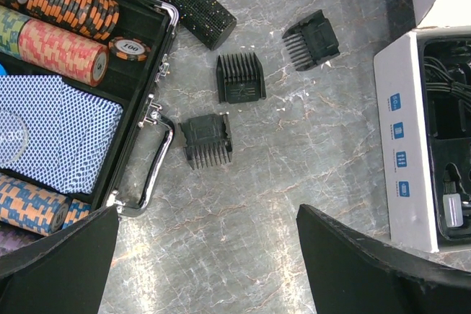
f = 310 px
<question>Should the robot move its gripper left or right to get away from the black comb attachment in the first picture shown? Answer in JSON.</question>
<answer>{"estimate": "left"}</answer>
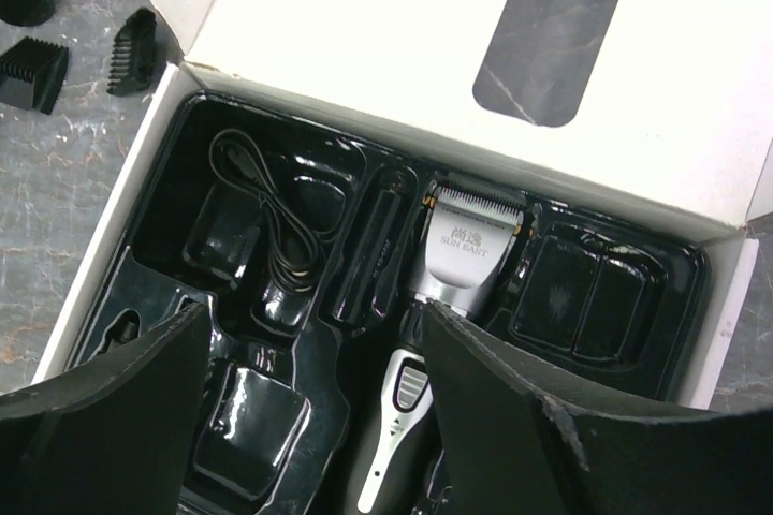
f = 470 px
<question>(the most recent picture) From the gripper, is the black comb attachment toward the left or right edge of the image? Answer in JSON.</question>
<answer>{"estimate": "left"}</answer>
